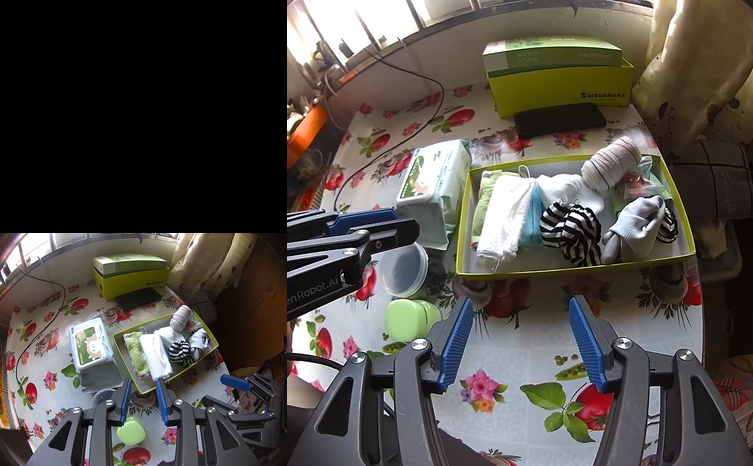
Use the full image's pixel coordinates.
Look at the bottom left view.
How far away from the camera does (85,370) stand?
18.9 cm

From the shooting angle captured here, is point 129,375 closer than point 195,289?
Yes

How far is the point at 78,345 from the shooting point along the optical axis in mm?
202

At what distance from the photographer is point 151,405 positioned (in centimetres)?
23.8

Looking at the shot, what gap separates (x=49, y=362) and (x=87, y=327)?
0.170 metres

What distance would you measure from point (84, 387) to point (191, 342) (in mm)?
288

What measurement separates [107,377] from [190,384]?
0.211 metres

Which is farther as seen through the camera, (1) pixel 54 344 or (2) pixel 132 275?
(2) pixel 132 275

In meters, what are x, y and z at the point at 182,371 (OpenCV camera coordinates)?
(0.092, 0.042, 0.242)

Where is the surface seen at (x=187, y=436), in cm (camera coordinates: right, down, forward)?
(2.6, 4.8, 4.6)

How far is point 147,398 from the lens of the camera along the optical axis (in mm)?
242

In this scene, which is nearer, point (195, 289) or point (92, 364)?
point (92, 364)

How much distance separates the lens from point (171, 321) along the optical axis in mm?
281

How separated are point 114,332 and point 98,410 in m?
0.255

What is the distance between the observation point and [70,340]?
0.214 m

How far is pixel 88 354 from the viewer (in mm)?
196

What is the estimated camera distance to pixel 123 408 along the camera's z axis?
7.6cm
